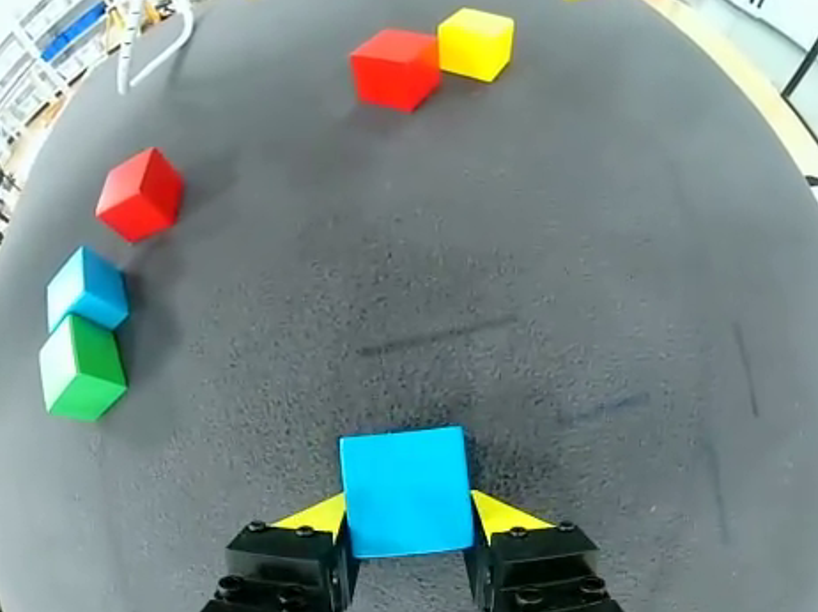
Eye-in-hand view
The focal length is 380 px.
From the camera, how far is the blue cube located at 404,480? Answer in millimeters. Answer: Around 85 mm
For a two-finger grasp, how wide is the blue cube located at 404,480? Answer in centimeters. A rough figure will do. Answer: Around 3 cm
